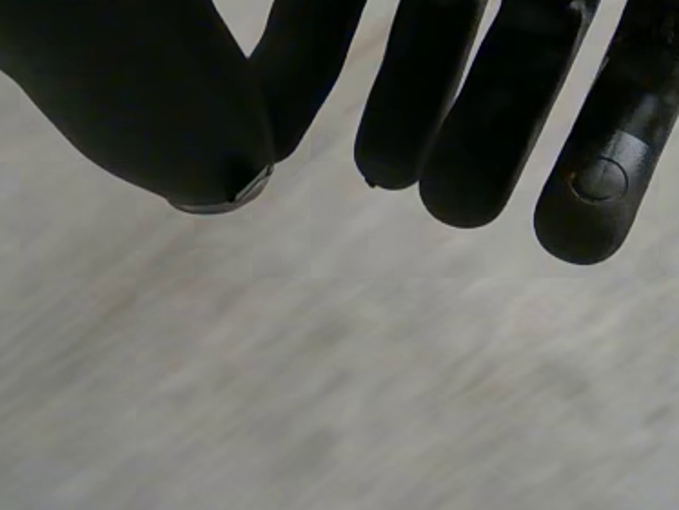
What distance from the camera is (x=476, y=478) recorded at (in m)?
0.524

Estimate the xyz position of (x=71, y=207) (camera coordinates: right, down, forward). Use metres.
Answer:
(-0.210, -0.037, 0.568)

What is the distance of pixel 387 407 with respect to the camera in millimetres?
536

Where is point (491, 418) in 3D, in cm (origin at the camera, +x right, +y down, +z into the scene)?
(11.4, 12.3, 53.6)

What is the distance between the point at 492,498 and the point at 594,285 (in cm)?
18.3

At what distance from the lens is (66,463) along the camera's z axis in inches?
20.46

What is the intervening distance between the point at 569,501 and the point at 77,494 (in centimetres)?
35.5

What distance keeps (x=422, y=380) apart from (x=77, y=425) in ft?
0.837

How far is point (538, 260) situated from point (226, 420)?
27.2cm

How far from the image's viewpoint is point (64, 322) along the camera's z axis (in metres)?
0.546

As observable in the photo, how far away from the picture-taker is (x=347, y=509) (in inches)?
20.34

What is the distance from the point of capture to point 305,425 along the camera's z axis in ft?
1.742

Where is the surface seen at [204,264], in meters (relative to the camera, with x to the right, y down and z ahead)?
(-0.104, 0.007, 0.560)

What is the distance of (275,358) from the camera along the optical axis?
54.3 centimetres

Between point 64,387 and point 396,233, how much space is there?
27.6cm

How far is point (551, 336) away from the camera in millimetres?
553

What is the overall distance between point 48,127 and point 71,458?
26.2 cm

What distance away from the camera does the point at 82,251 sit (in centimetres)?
56.0
